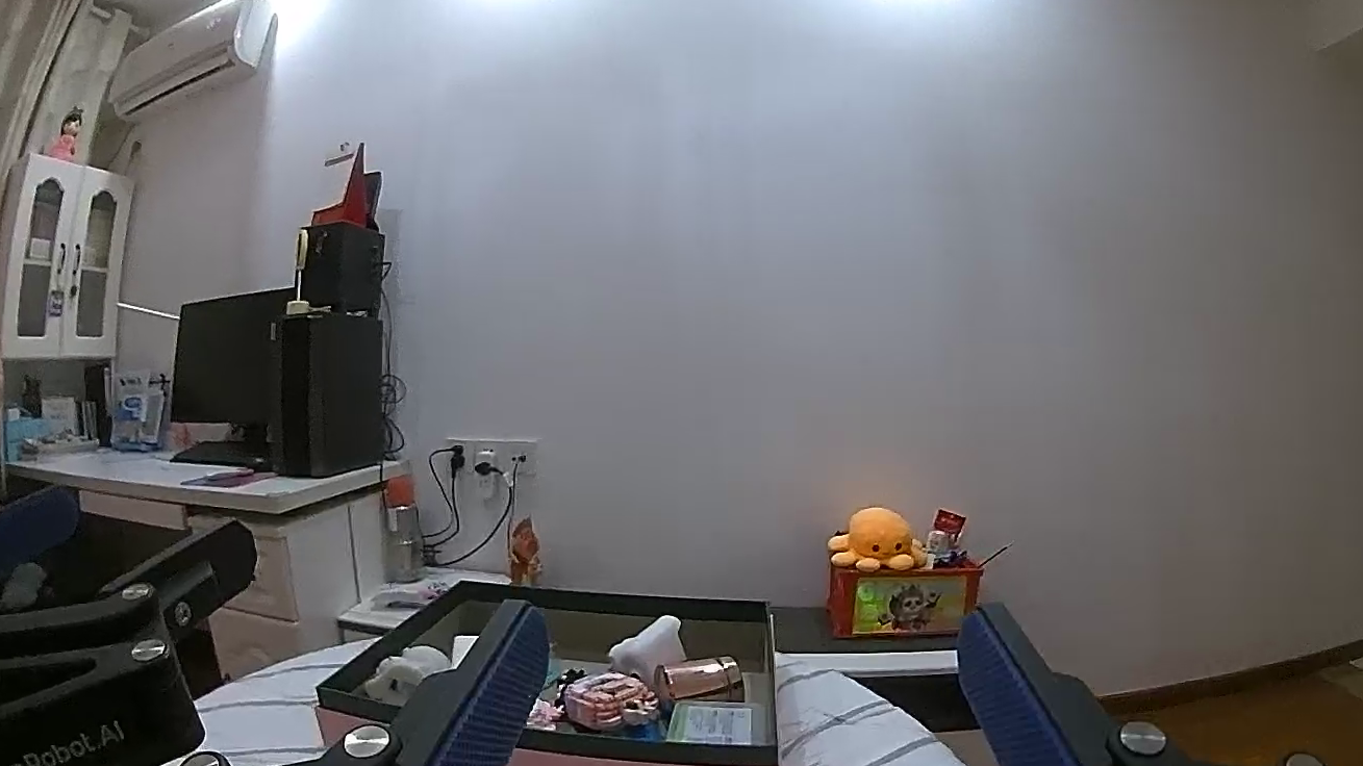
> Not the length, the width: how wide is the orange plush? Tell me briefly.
Edge to edge, the orange plush spans 0.190 m.
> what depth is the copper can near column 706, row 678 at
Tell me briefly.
The distance from the camera to the copper can near column 706, row 678 is 0.417 m.
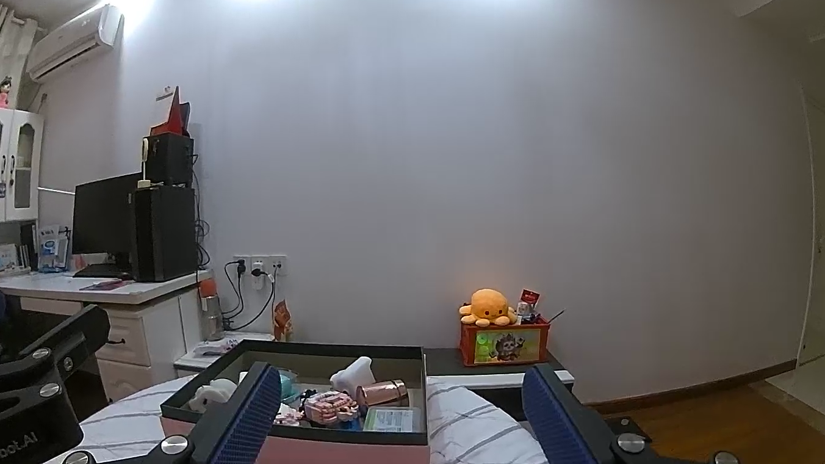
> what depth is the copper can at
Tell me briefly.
The distance from the camera to the copper can is 0.424 m.
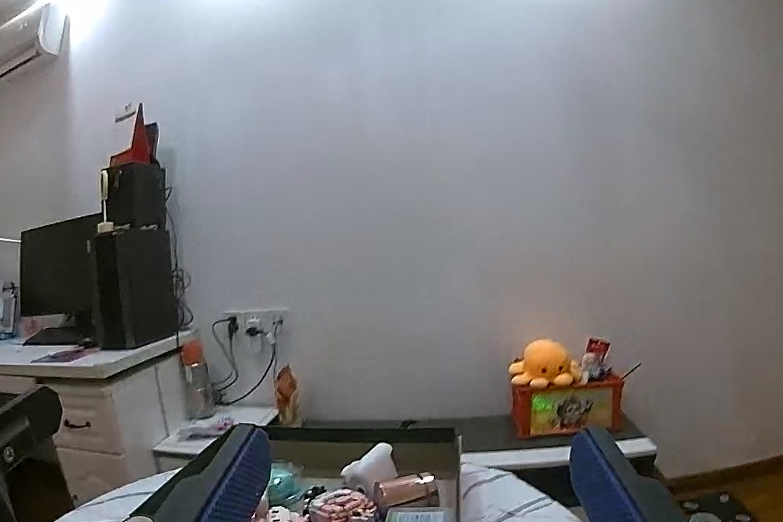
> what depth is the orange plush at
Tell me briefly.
The distance from the camera to the orange plush is 1.338 m.
